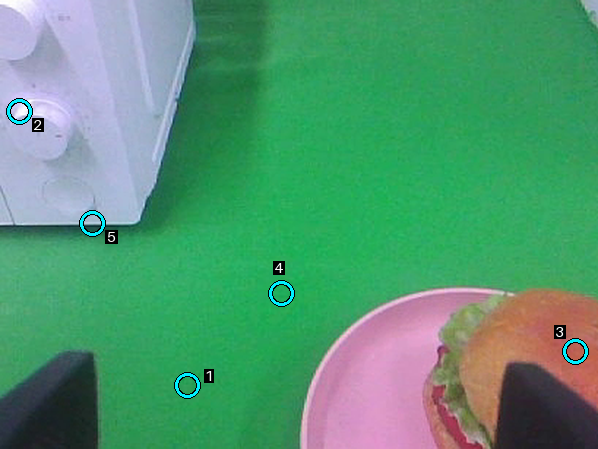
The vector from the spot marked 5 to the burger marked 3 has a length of 13.8 inches.
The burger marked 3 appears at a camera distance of 13.4 inches.
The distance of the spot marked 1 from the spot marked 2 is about 7.9 inches.
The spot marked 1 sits 17.8 inches from the camera.
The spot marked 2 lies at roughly 18.2 inches from the camera.
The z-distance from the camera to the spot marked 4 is 19.8 inches.
